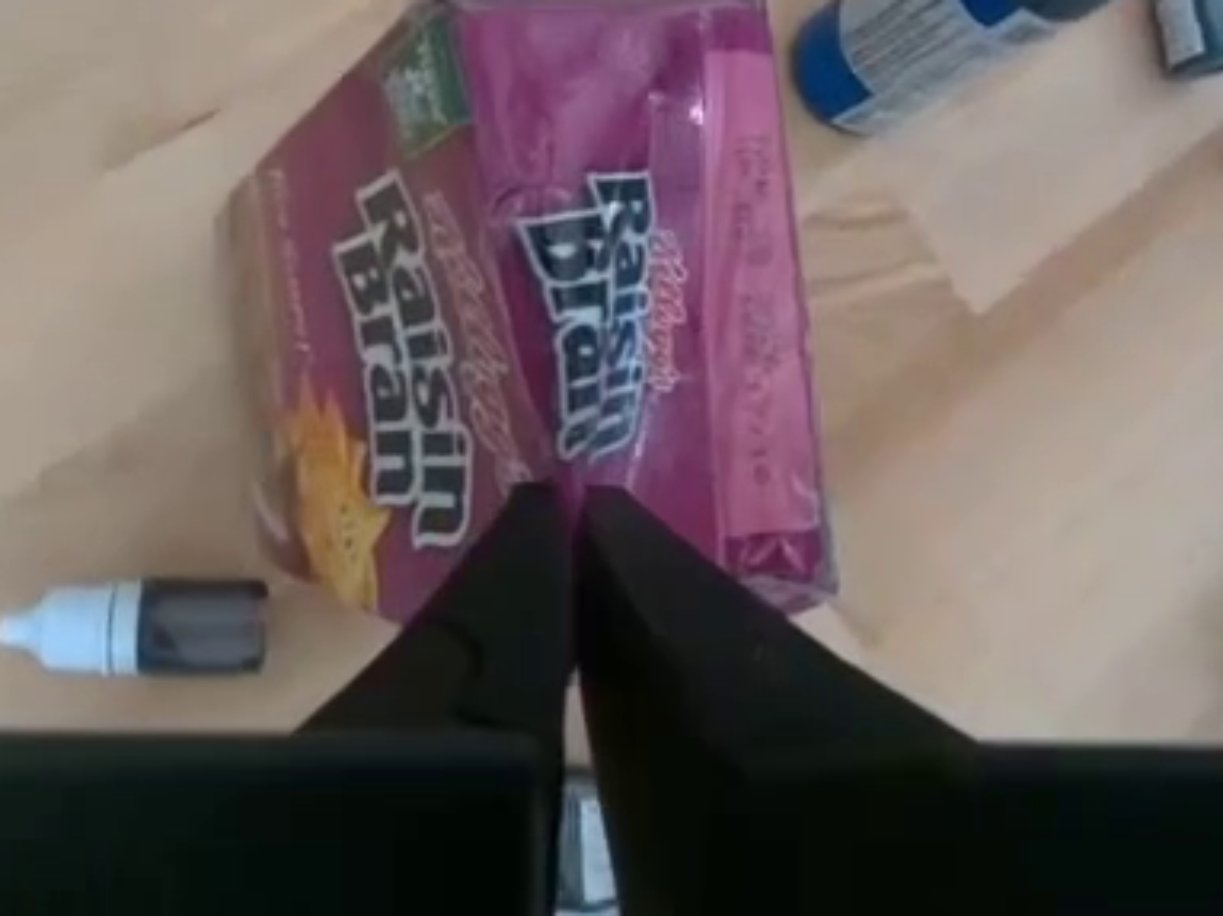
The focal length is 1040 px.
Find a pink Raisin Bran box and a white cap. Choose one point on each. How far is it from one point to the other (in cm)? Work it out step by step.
Pink Raisin Bran box: at (544, 276), depth ≈ 10.9 cm
White cap: at (75, 627), depth ≈ 19.0 cm
Difference across the image ≈ 10.1 cm
Depth difference = 19.0 - 10.9 = 8.1 cm
Distance = √(difference across the image² + depth difference²) = √(10.1² + 8.1²) = 12.9 cm
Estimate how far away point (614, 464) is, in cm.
10.8
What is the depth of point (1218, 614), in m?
0.273
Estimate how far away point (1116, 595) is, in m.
0.265
